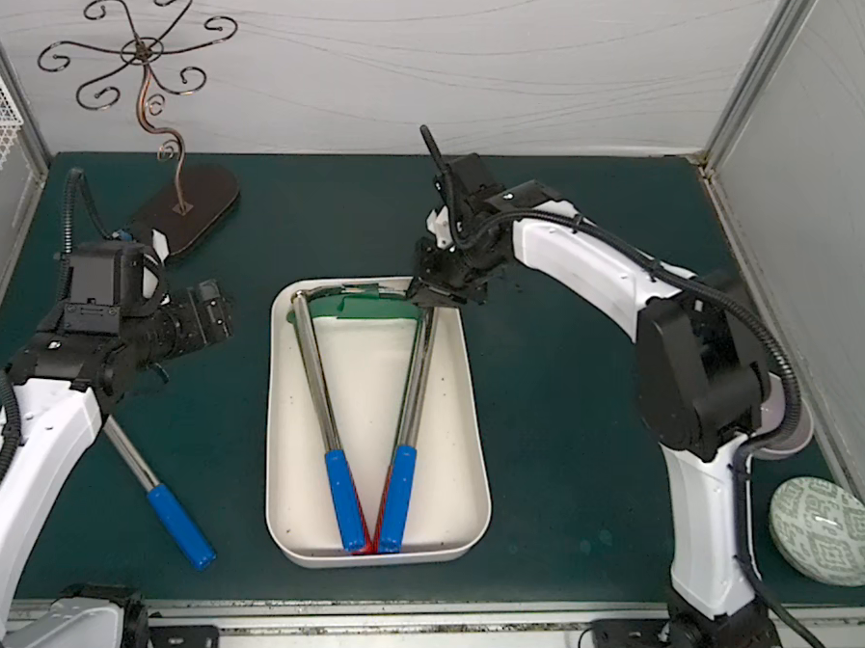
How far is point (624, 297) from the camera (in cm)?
59.2
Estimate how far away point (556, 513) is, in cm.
86.5
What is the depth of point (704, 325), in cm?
60.5
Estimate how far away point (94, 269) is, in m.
0.62
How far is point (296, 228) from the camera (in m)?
1.11
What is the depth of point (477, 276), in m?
0.83
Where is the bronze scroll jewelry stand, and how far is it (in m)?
(164, 36), 0.948 m
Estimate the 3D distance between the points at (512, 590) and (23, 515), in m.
0.57
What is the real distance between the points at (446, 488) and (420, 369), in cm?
14.8
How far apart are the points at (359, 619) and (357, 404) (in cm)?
25.4
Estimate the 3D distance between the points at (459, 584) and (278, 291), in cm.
42.4
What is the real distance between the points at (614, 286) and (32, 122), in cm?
98.1
